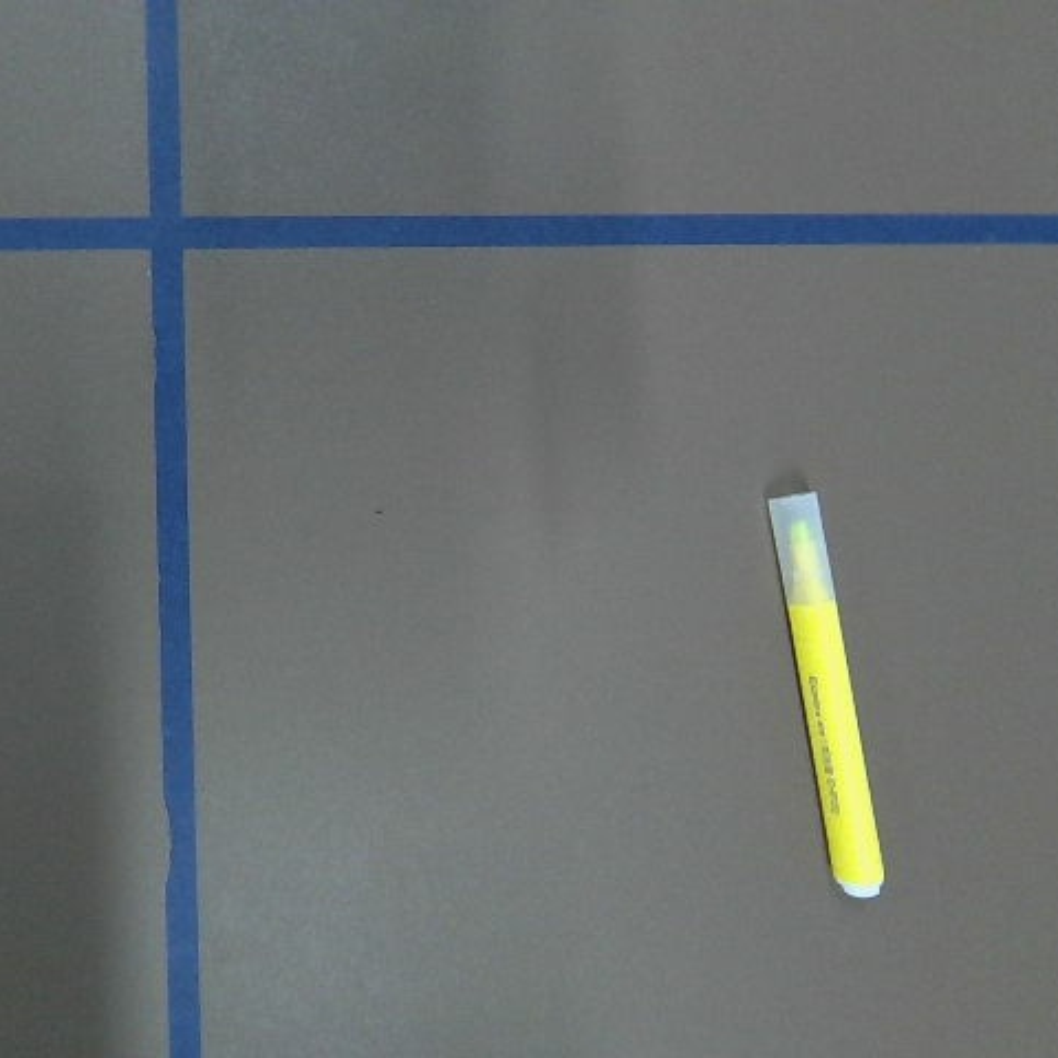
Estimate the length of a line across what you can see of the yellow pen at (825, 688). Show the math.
Real span ~ 13.4 cm
Endpoints: (792, 497), (863, 899)
Span in the image = sqrt((863 - 792)**2 + (899 - 497)**2) = 408 px
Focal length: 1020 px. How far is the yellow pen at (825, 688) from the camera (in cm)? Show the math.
Depth = focal length * real span / span in the image = 1020 * 13.4 / 408 = 33.5 cm
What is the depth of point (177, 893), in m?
0.32
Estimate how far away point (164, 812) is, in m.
0.32
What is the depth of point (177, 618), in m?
0.32
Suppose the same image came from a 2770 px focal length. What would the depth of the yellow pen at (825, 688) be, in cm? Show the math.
Depth = focal length * real span / span in the image = 2770 * 13.4 / 408 = 91.0 cm
